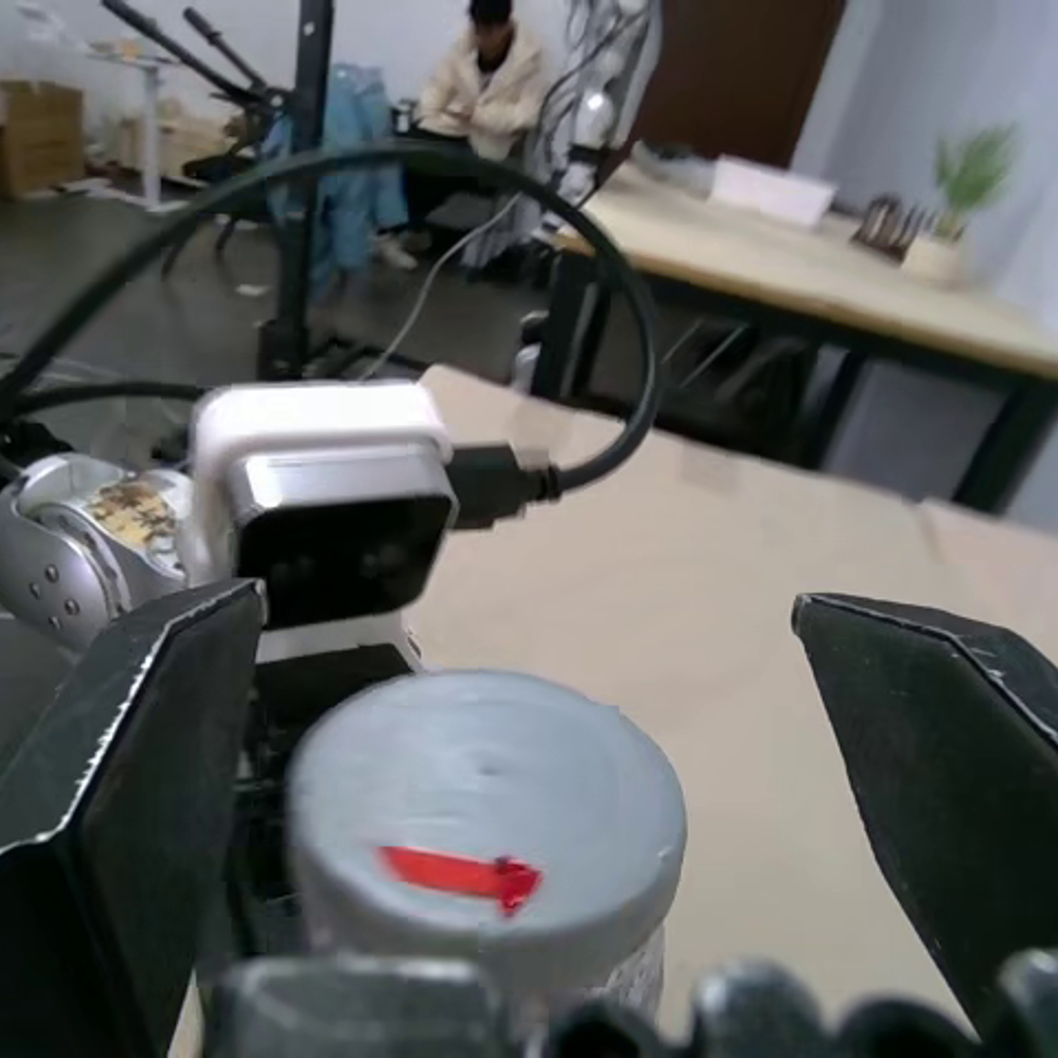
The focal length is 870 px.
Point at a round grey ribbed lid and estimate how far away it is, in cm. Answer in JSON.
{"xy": [474, 765], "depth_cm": 10.3}
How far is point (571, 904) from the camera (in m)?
0.088
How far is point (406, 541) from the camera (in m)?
0.163
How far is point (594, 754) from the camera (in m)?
0.107
